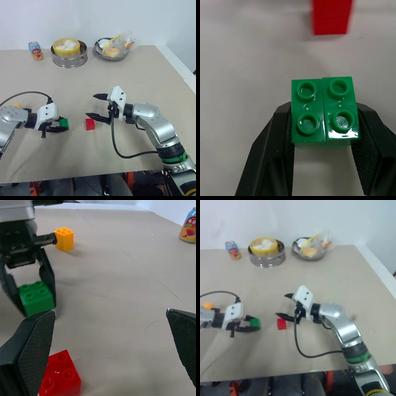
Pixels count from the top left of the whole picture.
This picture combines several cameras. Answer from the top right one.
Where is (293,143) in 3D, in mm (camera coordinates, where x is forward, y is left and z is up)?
(77, 2, -22)

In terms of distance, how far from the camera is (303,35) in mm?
155

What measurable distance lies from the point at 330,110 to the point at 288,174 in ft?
0.112

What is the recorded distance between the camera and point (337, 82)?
3.25 inches

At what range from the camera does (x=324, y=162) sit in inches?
3.45

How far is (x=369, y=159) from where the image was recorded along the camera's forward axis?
64mm

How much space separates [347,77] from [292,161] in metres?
0.051

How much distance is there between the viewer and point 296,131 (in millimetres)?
75

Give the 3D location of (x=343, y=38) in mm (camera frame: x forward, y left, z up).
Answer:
(149, -42, 56)

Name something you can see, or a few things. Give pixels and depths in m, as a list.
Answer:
- green cube (323, 109): 0.078 m

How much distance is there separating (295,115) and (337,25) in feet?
0.333

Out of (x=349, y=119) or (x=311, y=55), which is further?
(x=311, y=55)

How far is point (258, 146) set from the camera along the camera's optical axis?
6.5cm

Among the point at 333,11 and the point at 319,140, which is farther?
the point at 333,11

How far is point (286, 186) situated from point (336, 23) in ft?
0.426

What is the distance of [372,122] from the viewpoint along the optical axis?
6.9cm

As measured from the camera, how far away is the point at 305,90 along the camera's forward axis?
84 mm

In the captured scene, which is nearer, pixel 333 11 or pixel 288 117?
pixel 288 117
